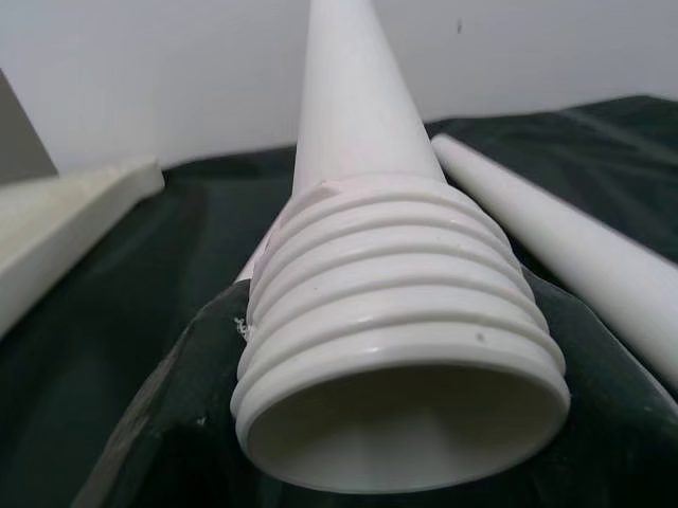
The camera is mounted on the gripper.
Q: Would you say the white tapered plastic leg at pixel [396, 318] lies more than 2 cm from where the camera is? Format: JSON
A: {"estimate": true}
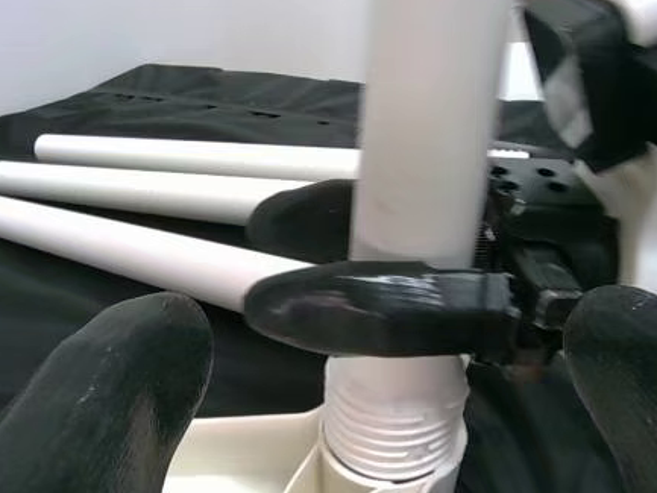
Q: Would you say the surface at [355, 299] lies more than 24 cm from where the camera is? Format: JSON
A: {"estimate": false}
